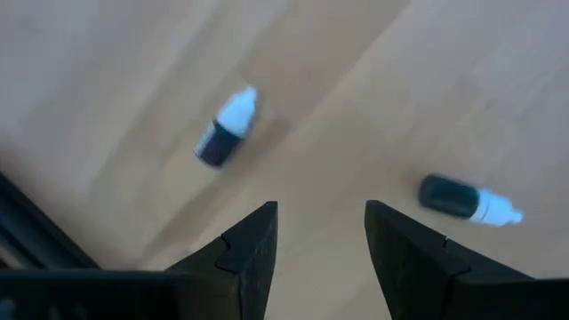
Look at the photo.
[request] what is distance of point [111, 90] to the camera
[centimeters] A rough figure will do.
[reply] About 18 cm from the camera.
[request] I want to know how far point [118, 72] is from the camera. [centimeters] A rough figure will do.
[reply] Around 18 cm.
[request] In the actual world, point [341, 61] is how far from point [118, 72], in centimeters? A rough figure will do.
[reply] 14 cm or so.
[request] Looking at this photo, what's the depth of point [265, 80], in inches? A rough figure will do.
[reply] 7 in or so.
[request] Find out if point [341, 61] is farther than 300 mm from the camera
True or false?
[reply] false
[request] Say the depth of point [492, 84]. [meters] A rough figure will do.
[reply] Depth: 0.15 m.
